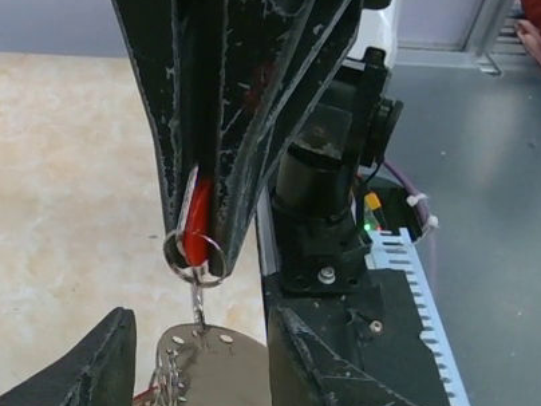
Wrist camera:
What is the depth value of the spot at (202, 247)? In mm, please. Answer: Depth: 140 mm.
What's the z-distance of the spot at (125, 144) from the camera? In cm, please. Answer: The spot at (125, 144) sits about 55.0 cm away.
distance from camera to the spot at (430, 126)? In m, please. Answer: About 0.632 m from the camera.
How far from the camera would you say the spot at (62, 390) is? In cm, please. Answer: 8.9 cm from the camera.
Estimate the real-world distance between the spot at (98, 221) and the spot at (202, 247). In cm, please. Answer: Approximately 35.1 cm.
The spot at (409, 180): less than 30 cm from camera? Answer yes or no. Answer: No.
